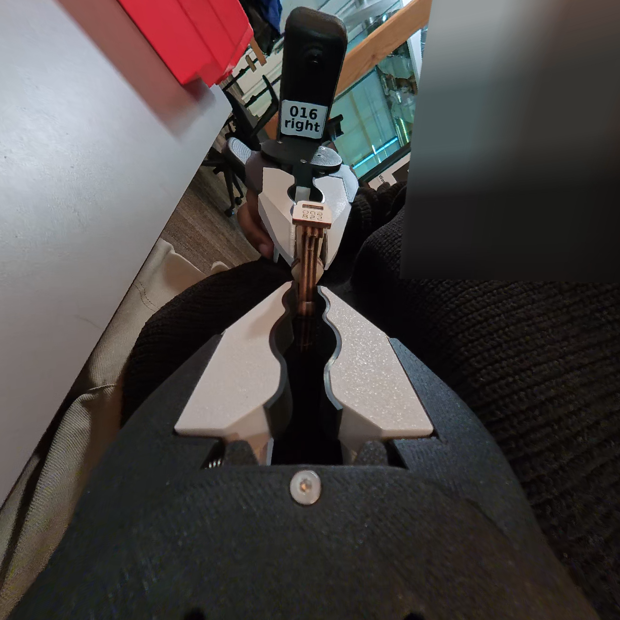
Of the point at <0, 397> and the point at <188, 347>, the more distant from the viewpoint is the point at <188, 347>.
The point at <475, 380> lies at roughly 134 millimeters from the camera.
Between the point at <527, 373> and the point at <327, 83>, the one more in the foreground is the point at <527, 373>.
